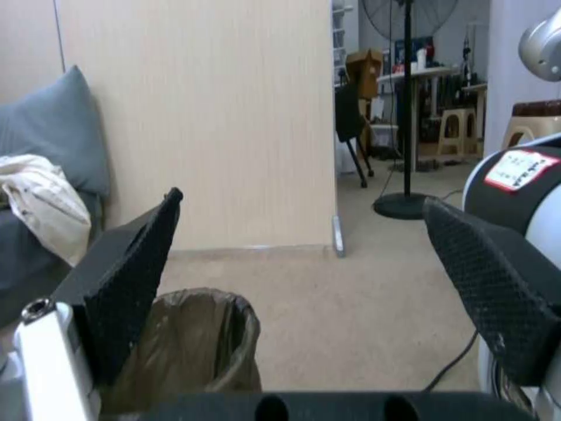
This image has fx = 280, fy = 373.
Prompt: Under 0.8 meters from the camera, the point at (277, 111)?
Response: no

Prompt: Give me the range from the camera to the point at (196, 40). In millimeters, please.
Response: 1266 millimeters

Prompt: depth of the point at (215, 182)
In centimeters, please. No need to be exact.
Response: 136 centimeters

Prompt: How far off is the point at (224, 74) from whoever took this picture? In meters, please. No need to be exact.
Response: 1.28 meters

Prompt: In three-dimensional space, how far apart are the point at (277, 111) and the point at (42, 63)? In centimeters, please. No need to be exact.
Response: 117 centimeters

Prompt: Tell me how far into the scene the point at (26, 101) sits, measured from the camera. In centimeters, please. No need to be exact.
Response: 124 centimeters

